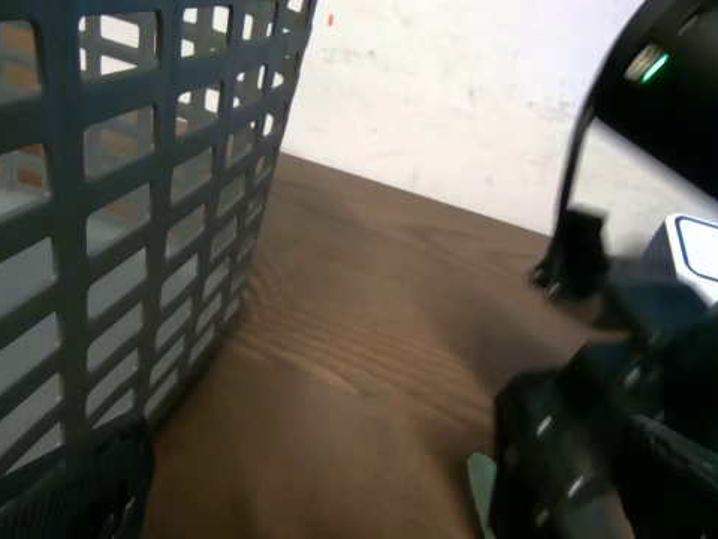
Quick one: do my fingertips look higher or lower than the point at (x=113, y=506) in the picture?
Higher.
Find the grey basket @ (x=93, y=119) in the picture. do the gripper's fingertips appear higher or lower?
Lower.
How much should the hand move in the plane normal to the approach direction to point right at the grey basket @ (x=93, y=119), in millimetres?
64 mm left; 55 mm up.
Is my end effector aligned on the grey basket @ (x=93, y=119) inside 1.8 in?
No.
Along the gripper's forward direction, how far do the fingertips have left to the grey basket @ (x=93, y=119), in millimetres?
41 mm.
